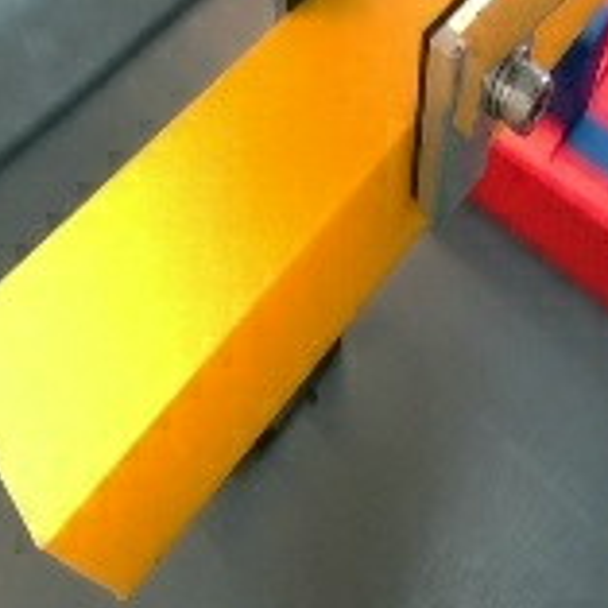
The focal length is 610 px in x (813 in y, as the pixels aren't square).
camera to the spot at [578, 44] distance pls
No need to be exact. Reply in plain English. The spot at [578, 44] sits about 321 mm away.
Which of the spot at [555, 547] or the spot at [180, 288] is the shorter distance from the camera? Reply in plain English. The spot at [180, 288] is closer to the camera.
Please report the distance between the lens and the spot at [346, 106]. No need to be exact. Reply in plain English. Maybe 133 mm.
